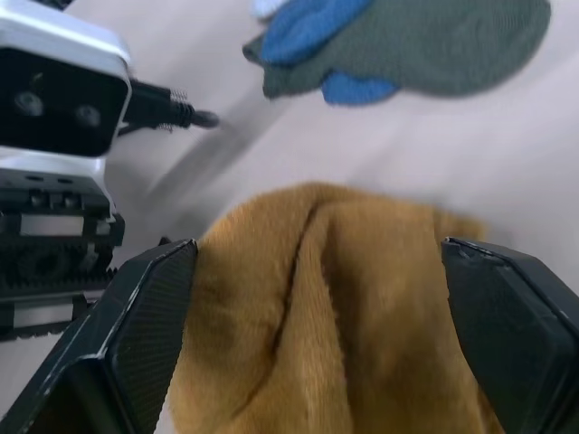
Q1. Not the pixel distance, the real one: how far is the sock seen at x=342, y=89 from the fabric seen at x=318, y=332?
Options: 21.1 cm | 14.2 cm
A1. 14.2 cm

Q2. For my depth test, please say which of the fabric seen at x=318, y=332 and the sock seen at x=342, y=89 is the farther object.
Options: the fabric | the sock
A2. the sock

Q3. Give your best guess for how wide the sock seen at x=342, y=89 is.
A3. 1.3 cm

